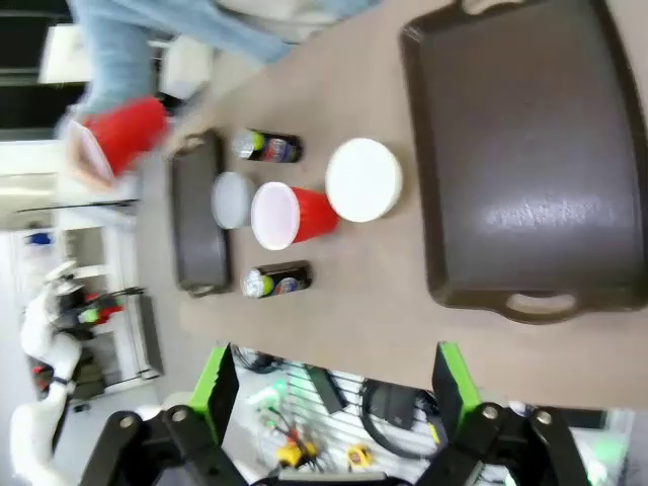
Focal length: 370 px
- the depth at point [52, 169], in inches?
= 117.9
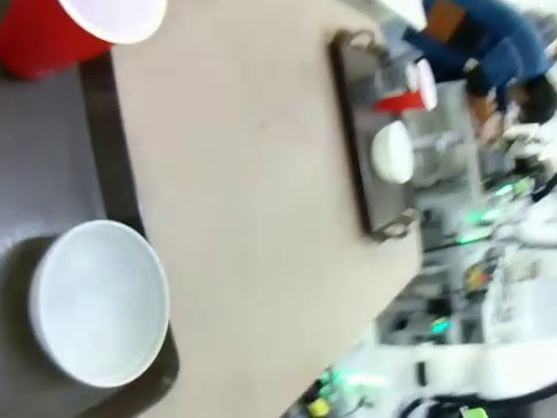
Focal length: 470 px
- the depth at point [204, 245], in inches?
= 18.6
